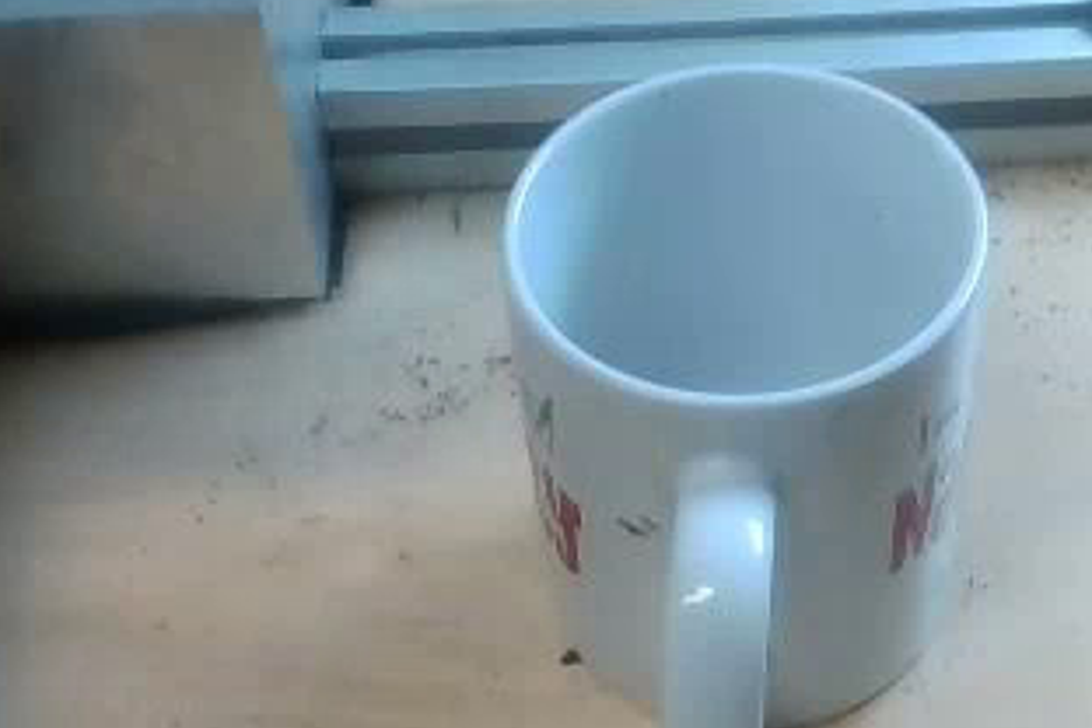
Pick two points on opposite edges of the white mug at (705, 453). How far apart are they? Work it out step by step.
Actual span ≈ 7.4 cm
Endpoints: (530, 453), (957, 453)
Span in pixels = 957 - 530 = 427 px
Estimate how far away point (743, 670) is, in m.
0.334
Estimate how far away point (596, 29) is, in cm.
48.7
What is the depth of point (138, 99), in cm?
43.5
